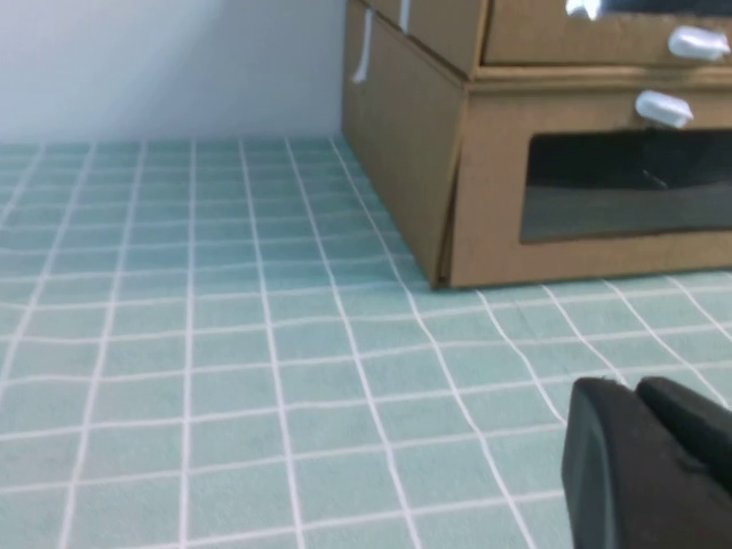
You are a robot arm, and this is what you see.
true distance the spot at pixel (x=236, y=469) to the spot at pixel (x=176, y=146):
0.421 metres.
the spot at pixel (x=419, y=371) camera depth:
0.380 metres.
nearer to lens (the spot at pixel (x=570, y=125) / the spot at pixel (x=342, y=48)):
The spot at pixel (x=570, y=125).
